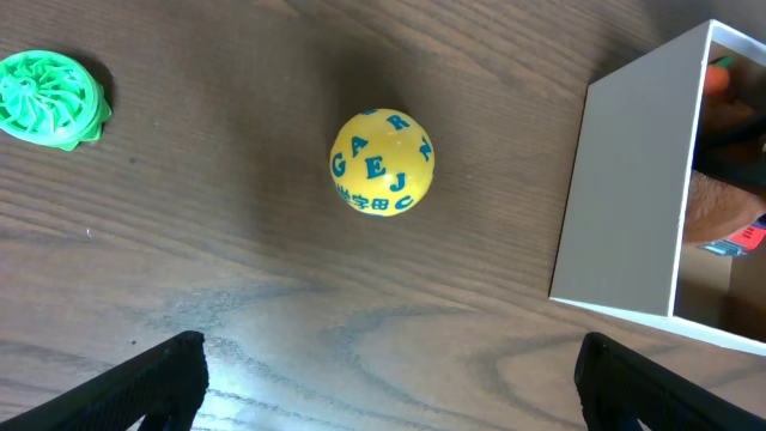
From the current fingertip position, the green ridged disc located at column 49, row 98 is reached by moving 183mm to the left, 37mm up and 145mm forward.
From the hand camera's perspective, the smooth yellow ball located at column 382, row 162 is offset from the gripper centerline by 4mm up.
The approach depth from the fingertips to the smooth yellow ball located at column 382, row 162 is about 136mm.
